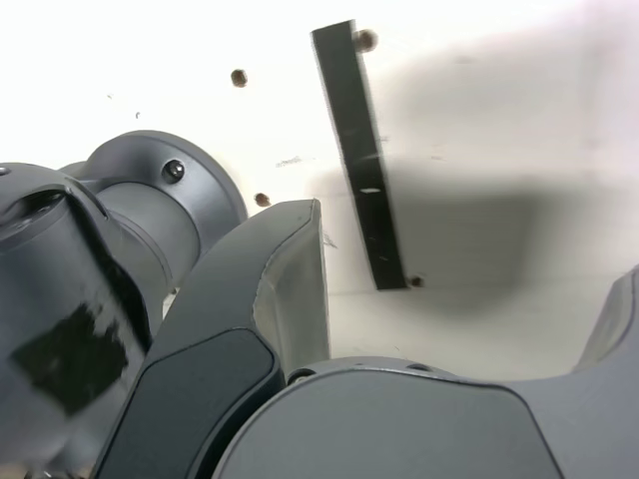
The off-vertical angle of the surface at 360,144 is 89 deg.
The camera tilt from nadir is 35 deg.
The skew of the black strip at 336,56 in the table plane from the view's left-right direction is 74 deg.
